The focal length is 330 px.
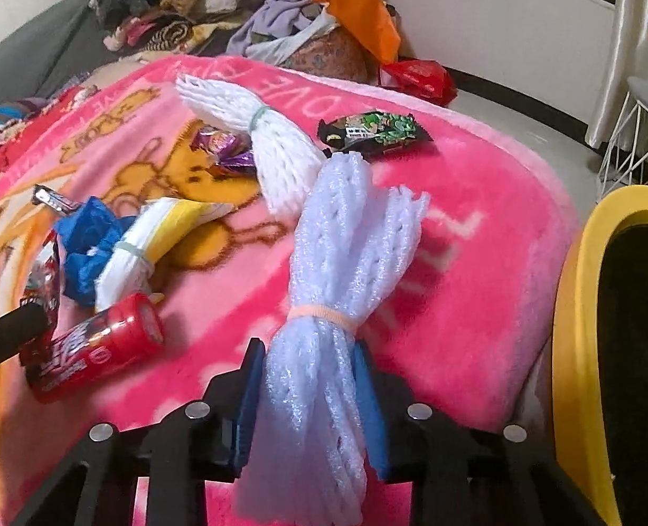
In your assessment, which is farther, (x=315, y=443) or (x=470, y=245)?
(x=470, y=245)

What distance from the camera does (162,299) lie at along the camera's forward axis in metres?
0.172

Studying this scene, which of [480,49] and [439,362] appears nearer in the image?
[439,362]

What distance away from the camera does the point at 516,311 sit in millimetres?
144

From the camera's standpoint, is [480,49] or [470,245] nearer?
[470,245]

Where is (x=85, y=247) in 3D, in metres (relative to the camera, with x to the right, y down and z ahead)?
(-0.160, -0.012, 0.176)

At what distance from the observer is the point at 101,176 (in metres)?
0.270

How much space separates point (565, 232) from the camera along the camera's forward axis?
17.7 cm

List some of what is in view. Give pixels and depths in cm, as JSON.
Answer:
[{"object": "yellow bin", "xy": [575, 345], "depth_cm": 9.6}]

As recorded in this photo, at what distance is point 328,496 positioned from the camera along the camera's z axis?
0.085 metres

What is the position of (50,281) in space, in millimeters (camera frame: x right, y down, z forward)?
(-169, 11, 148)

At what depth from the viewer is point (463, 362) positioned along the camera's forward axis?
133 mm

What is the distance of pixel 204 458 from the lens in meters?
0.062

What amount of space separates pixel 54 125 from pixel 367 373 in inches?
32.58

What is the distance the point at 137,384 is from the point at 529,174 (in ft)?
0.915

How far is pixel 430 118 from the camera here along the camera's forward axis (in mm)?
235

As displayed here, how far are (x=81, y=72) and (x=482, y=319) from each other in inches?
86.01

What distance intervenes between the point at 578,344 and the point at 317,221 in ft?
0.390
